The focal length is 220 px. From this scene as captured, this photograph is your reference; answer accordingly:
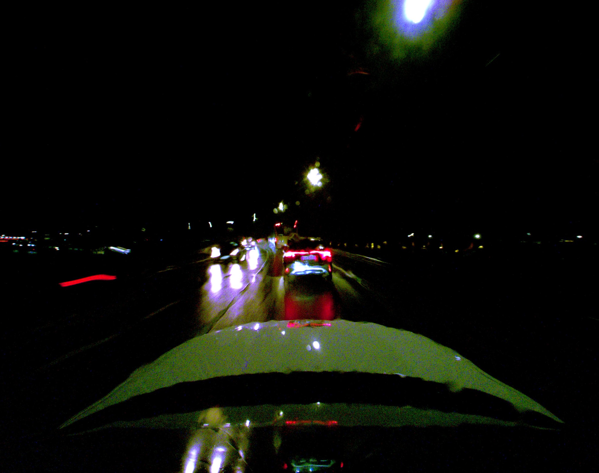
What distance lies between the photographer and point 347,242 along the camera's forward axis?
21815 mm

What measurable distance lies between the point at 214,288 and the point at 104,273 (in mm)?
2727

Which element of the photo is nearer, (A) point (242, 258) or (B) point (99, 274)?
(B) point (99, 274)

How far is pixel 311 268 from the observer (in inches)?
270

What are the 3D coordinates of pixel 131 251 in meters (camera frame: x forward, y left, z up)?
(13.72, 10.51, -0.99)

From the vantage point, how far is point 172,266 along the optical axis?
39.9 feet

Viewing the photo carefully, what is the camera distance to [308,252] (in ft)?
22.8

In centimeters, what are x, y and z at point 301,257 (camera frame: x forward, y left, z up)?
(693, 6, -67)

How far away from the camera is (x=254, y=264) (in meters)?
13.2

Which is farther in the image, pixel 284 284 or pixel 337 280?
pixel 337 280

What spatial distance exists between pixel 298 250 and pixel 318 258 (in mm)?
670

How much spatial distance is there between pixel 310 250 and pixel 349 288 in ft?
5.35

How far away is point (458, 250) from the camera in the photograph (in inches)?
310

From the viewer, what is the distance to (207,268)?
1189 cm

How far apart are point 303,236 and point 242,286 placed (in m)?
2.44

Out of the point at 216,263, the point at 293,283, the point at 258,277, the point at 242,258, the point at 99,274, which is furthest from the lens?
the point at 242,258

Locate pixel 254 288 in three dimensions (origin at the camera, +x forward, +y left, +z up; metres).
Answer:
(6.72, 1.47, -1.58)

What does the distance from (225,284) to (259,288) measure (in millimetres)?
1510

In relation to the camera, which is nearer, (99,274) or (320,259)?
(99,274)

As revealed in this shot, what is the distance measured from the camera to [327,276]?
6.97 metres

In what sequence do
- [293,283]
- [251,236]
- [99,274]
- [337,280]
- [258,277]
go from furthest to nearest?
[251,236], [258,277], [337,280], [293,283], [99,274]

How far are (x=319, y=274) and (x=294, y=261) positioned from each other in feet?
2.91

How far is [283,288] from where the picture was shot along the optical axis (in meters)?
6.70
